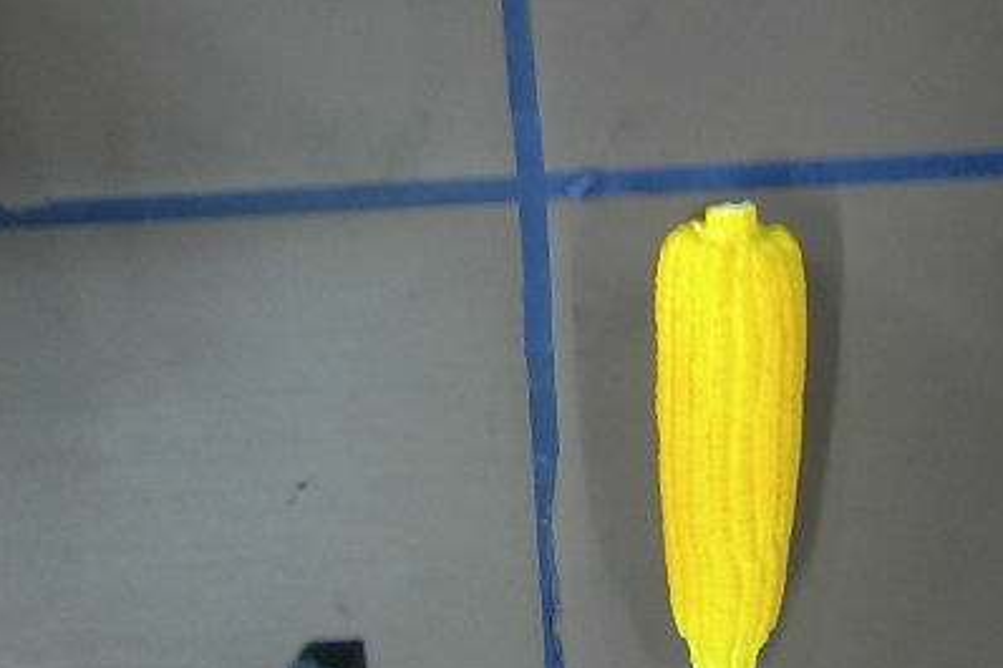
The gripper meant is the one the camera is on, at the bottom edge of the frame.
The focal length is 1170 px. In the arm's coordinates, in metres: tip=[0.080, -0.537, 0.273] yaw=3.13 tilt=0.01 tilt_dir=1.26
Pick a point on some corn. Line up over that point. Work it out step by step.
Corn: at (729, 293)
Spot straight below the gripper: (675, 334)
Error right in the picture ≈ 0.018 m
Error up in the picture ≈ 0.014 m
Picture right, in the arm's axes = (cos(yaw), sin(yaw)) = (cos(3.13), sin(3.13)) = (-1.000, 0.012)
Picture up, in the arm's axes = (-sin(yaw), cos(yaw)) = (-0.012, -1.000)
Move = error right × picture right + error up × picture up = 0.018 × (-1.000, 0.012) + 0.014 × (-0.012, -1.000) = (-0.018, -0.014) m
New position = tip + move = (0.080, -0.537) + (-0.018, -0.014) = (0.062, -0.551) m
Length of the move = √((-0.018)² + (-0.014)²) = 0.023 m
Already lined up (within 0.02 m)? 0.023 ≥ 0.02, so no
